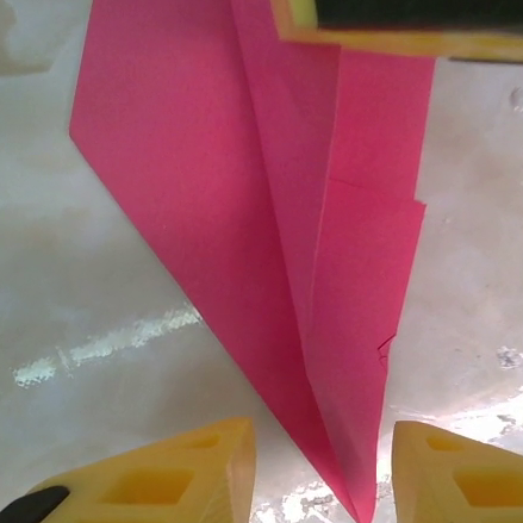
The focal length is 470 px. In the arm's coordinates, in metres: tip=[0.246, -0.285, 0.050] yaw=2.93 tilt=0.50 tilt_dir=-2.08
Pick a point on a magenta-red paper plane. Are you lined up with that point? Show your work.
Magenta-red paper plane: at (305, 219)
Where the gripper would land: (302, 394)
Gap right in the image: about 0.001 m
Gap up in the image: about 0.049 m
Image right, in the arm's axes = (cos(yaw), sin(yaw)) = (cos(2.93), sin(2.93)) = (-0.978, 0.210)
Image up, in the arm's axes = (-sin(yaw), cos(yaw)) = (-0.210, -0.978)
Move = gap right * image right + gap up * image up = 0.001 * (-0.978, 0.210) + 0.049 * (-0.210, -0.978) = (-0.011, -0.048) m
Target = tip + move = (0.246, -0.285) + (-0.011, -0.048) = (0.235, -0.333) m
Length of the move = sqrt((-0.011)^2 + (-0.048)^2) = 0.049 m
Lined up (within 0.02 m)? 0.049 >= 0.02, so no
